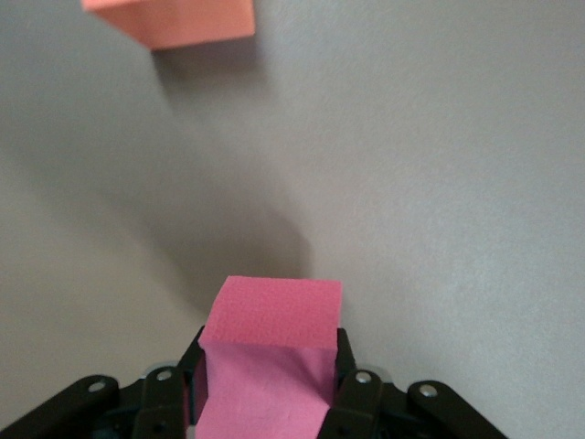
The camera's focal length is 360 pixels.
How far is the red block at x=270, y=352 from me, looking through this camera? I'd estimate 12.8 cm.
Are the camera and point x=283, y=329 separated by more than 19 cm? No.
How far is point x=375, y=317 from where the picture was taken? It's 22.2 cm away.
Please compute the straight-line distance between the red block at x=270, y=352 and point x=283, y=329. About 1.1 cm, straight-line.
